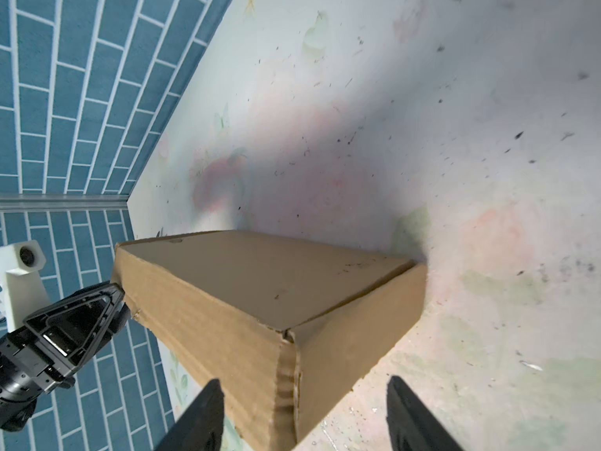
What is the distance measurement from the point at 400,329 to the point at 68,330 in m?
0.320

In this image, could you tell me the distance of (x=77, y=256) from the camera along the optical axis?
0.715 metres

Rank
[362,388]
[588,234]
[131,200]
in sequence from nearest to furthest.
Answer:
[588,234] → [362,388] → [131,200]

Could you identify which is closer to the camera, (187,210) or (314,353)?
(314,353)

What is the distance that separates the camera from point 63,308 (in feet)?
0.866

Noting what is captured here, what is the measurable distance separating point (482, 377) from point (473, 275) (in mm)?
77

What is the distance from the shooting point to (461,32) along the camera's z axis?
20.8 cm

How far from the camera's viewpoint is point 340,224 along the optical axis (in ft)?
0.951

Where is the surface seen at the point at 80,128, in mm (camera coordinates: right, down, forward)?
(-446, -182, 549)

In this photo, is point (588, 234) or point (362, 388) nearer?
point (588, 234)

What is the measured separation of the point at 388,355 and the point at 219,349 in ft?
0.606

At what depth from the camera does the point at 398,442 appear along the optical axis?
3.12 inches

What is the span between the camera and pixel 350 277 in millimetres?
179

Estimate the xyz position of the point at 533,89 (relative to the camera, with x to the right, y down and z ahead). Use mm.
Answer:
(155, -85, 182)

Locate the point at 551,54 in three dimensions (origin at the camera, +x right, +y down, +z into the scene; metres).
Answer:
(0.160, -0.102, 0.175)

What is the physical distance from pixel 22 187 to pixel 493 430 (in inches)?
38.06

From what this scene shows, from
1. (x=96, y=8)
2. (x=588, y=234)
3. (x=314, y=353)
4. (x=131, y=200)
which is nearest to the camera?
(x=314, y=353)

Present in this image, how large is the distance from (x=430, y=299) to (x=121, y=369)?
31.39 inches

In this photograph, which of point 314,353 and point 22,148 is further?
point 22,148

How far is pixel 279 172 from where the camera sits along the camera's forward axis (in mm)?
349

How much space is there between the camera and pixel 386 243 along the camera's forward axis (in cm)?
25.5

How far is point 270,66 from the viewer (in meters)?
0.350

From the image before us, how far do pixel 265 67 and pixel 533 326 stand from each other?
1.228ft
